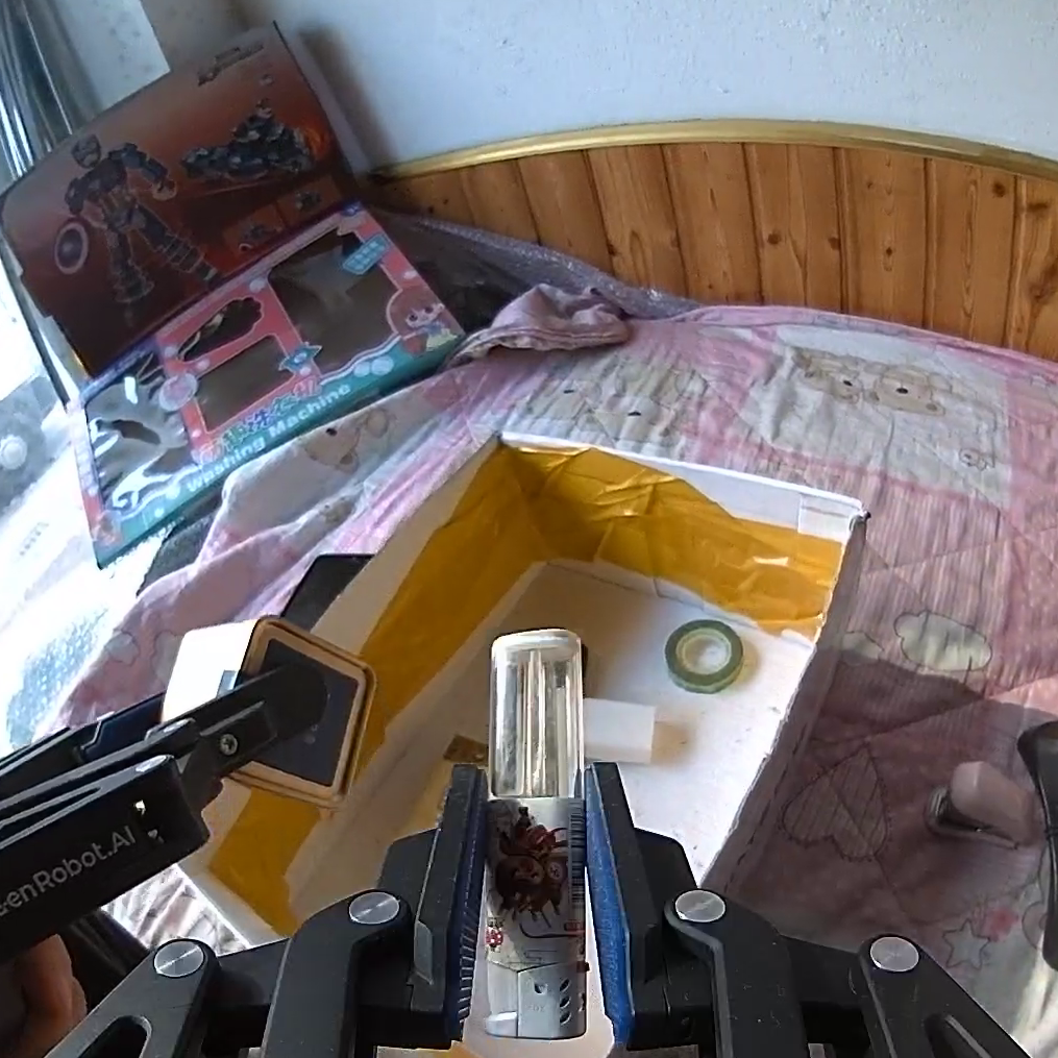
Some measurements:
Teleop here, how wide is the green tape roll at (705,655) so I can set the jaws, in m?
Just about 0.048 m.
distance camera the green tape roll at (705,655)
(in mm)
Roughly 381 mm from the viewpoint.
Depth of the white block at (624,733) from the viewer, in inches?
It's about 13.6 in away.
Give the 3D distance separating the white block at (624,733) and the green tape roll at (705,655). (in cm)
My estimate is 7.6 cm.
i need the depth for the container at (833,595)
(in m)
About 0.244 m.
